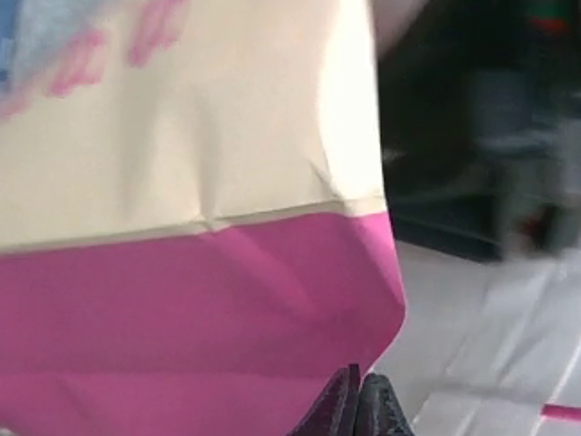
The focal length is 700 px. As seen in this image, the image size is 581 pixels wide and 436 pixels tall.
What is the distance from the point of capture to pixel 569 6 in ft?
0.521

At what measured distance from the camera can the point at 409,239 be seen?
10.27 inches

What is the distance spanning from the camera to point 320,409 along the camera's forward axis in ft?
0.383

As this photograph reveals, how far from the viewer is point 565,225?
8.36 inches

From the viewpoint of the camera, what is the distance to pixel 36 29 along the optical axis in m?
0.428

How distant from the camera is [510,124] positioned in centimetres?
15.8

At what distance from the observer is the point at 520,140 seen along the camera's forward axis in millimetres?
158

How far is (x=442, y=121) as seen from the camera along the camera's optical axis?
18.5cm

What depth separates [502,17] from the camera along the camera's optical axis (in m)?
0.172

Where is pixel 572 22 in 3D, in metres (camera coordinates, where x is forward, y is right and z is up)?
(0.159, 0.065, 0.045)
